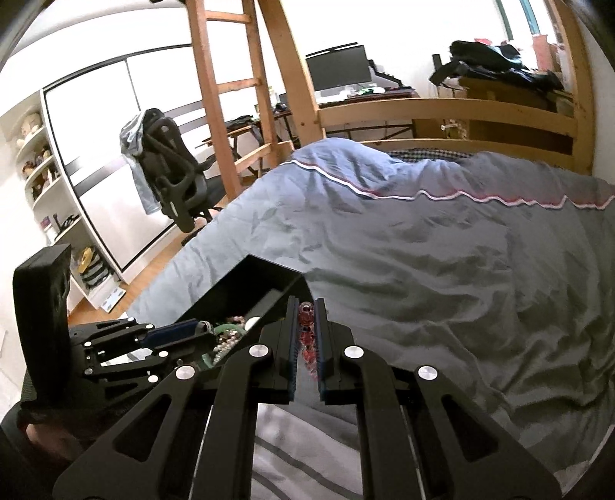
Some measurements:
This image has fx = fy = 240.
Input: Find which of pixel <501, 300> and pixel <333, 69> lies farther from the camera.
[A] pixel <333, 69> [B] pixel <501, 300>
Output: A
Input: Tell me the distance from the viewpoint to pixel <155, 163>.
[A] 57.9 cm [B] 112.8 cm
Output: B
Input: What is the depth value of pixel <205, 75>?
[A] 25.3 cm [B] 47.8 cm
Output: B
